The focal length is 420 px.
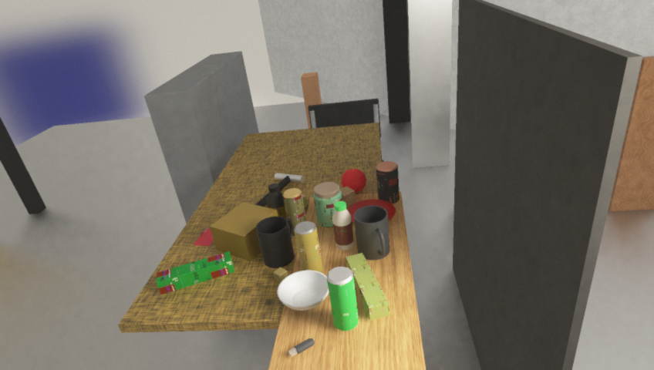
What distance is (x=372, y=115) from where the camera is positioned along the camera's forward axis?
2488 millimetres

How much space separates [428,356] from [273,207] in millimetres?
1127

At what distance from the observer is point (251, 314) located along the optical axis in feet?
3.103

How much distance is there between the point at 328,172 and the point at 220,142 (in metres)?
0.713

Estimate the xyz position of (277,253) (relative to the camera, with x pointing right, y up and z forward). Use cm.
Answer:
(-12.7, -17.4, 106.2)

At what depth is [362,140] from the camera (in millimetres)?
1776

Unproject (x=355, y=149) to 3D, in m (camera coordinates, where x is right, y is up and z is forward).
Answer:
(0.118, 0.147, 1.705)

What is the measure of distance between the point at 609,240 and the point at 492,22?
1783 millimetres

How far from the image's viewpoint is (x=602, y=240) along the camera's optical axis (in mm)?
2388

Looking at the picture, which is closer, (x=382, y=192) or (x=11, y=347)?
(x=382, y=192)

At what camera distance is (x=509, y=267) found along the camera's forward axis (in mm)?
1249

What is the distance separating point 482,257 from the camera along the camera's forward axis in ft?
5.216

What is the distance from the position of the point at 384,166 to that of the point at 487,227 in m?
0.499

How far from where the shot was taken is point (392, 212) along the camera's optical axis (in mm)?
1221

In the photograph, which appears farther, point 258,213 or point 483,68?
point 483,68

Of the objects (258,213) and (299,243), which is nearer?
(299,243)

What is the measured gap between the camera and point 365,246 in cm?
104.7
